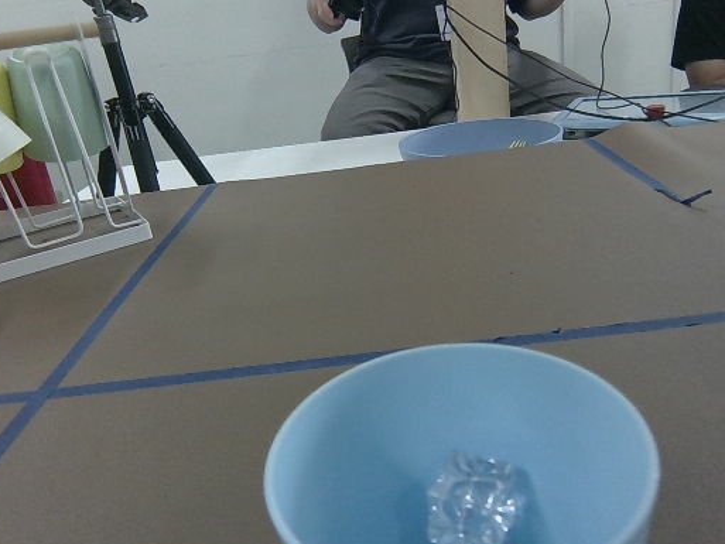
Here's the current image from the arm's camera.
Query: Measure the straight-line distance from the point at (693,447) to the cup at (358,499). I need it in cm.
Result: around 15.2 centimetres
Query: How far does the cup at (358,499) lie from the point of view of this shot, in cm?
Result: around 15.7 centimetres
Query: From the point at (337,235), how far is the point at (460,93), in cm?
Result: around 82.5 centimetres
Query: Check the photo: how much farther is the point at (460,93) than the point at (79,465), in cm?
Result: around 96.0 centimetres
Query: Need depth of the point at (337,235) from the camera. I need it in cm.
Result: around 51.3 centimetres
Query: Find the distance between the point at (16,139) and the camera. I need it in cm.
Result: around 49.7 centimetres
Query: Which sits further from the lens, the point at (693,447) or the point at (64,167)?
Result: the point at (64,167)
